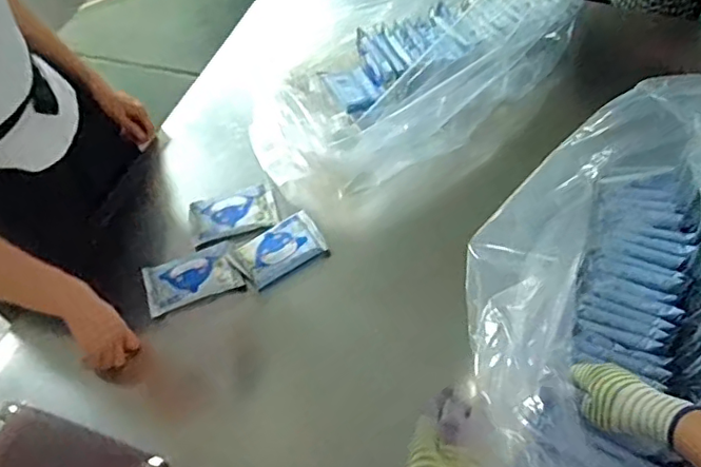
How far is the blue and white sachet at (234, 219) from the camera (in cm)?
96.1
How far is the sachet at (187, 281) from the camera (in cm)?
91.1
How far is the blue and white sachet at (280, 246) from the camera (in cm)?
92.9
